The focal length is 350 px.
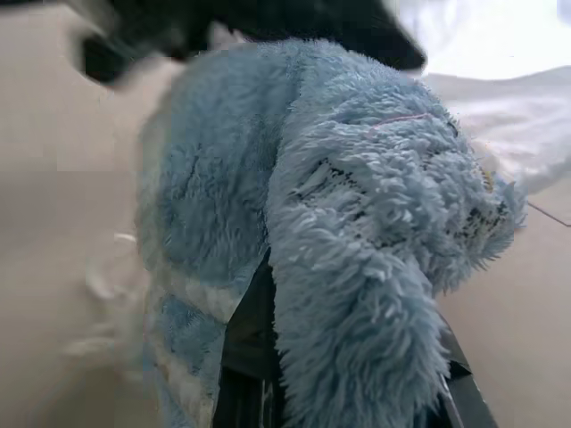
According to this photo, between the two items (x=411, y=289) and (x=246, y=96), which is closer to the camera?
(x=411, y=289)

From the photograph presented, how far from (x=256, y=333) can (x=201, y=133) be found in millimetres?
59

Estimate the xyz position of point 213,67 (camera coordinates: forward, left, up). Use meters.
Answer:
(0.101, 0.019, 0.042)

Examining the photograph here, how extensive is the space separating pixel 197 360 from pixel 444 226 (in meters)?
0.07

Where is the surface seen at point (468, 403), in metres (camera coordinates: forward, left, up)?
(0.056, -0.030, -0.030)

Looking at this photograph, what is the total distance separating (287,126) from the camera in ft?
0.27

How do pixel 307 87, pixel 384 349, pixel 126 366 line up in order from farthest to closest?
pixel 126 366 > pixel 307 87 > pixel 384 349

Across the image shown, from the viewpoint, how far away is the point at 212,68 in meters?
0.10

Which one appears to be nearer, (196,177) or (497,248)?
(497,248)

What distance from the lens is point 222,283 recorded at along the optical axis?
0.317 ft

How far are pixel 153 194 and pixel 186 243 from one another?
18 millimetres

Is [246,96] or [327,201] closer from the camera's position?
[327,201]

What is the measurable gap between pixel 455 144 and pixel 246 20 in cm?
8.3

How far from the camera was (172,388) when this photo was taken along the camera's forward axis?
0.328 feet

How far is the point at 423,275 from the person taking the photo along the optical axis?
58 millimetres

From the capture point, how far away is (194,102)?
0.10 metres

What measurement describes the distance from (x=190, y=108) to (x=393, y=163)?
0.204 feet

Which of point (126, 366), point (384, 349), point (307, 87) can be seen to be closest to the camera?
point (384, 349)

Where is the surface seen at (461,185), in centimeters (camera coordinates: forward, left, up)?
(6.4, -3.2, 0.5)

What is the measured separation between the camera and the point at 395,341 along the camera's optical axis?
0.172 feet

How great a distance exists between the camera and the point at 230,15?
0.12 metres

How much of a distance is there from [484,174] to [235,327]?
0.183ft

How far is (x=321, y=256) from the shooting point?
56 millimetres
